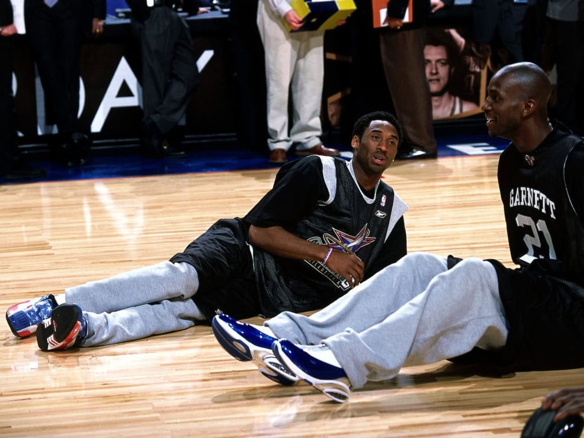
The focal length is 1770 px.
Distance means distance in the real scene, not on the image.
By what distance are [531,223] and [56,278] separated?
296 centimetres

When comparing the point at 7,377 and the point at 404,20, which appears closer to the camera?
the point at 7,377

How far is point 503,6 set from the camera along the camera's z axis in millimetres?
14148

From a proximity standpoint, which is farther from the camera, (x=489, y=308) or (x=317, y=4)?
(x=317, y=4)

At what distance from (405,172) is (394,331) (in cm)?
748

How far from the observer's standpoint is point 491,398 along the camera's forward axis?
4.99 m

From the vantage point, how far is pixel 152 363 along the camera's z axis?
5766mm

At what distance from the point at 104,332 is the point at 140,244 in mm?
2831

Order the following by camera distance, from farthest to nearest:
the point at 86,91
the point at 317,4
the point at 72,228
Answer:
1. the point at 86,91
2. the point at 317,4
3. the point at 72,228

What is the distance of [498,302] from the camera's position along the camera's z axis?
496cm

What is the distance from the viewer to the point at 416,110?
1307cm

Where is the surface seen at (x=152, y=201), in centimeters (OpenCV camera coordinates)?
(-85, -11, 1082)

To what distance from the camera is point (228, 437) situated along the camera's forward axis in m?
4.57

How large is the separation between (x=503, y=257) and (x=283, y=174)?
1.85m

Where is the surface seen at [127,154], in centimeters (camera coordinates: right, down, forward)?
(-133, -52, 1435)

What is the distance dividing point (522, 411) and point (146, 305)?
6.17 feet

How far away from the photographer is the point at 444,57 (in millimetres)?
14734

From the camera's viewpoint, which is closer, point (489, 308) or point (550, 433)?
point (550, 433)

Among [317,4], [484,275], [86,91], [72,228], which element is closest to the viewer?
[484,275]

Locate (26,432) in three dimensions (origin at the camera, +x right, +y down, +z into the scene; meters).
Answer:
(-0.71, 0.57, 4.72)

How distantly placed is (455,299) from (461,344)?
161 millimetres

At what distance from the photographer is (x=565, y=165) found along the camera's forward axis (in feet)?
16.8

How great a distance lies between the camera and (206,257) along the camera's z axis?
6274 mm
